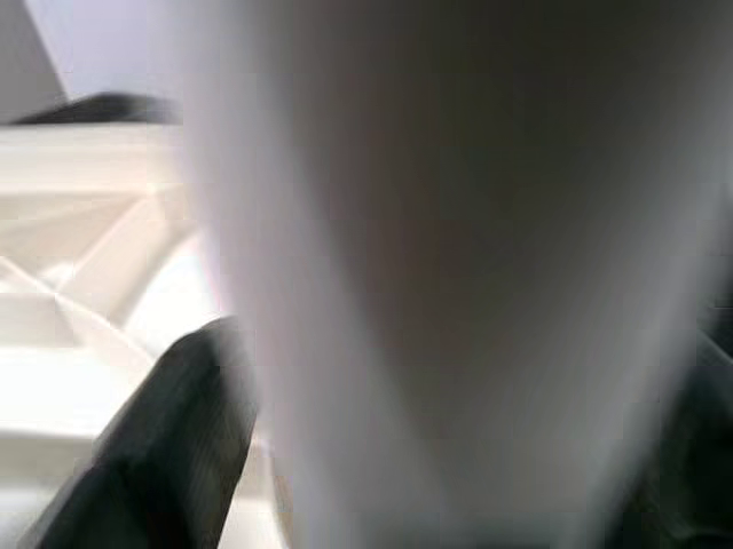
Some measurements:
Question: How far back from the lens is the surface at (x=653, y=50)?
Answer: 4.1 cm.

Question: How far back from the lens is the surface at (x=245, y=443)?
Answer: 7.2 cm.

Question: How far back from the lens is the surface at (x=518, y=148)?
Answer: 3.8 cm.

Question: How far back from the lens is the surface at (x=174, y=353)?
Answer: 6.8 cm.

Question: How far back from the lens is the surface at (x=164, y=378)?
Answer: 6.3 cm.

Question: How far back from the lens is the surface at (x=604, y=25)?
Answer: 3.7 cm.

